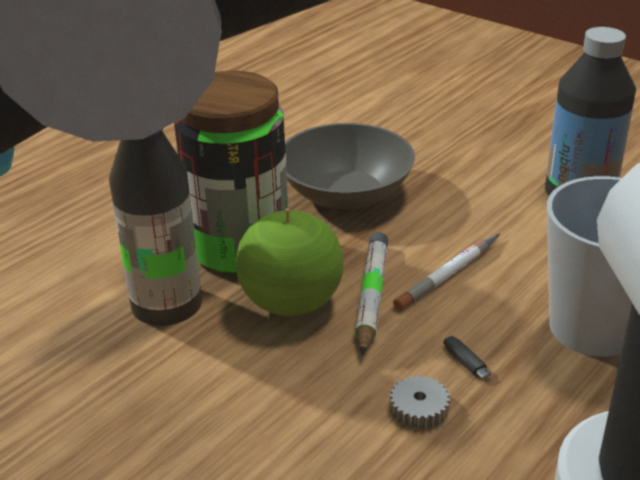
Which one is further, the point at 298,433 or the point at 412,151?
the point at 412,151

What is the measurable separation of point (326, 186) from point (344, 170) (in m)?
0.03

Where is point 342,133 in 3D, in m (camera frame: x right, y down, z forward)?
(0.020, -0.095, 0.846)

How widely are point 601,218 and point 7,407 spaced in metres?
0.39

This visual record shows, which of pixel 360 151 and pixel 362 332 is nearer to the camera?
pixel 362 332

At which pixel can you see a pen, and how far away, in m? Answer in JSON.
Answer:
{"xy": [442, 273], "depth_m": 0.708}

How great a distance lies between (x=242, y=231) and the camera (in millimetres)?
699

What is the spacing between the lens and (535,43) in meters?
1.07

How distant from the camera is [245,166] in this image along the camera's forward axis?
0.67 m

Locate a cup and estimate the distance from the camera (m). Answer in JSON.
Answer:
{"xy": [583, 272], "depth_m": 0.600}

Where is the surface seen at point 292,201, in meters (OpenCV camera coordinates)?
(-0.024, -0.033, 0.810)

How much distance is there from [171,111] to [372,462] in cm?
31.2

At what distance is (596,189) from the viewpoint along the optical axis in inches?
25.50

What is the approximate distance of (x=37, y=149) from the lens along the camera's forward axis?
2.932 feet

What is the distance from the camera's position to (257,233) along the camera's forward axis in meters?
0.66

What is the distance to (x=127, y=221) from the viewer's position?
63.1 cm

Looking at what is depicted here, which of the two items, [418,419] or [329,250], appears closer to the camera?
[418,419]

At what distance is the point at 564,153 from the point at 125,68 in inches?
20.75

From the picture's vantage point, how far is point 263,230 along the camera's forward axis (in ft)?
2.15
